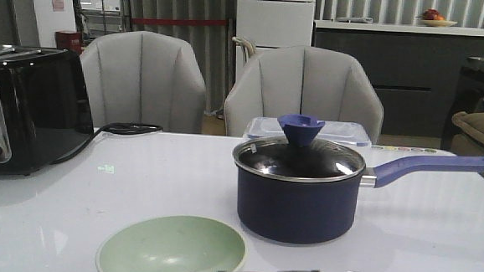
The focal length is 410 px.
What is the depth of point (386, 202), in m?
0.632
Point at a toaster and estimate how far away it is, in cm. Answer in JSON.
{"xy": [43, 109], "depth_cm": 66.7}
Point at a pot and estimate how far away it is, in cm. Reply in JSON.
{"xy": [298, 184], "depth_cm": 46.5}
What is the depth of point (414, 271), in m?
0.469
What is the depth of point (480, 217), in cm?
60.6
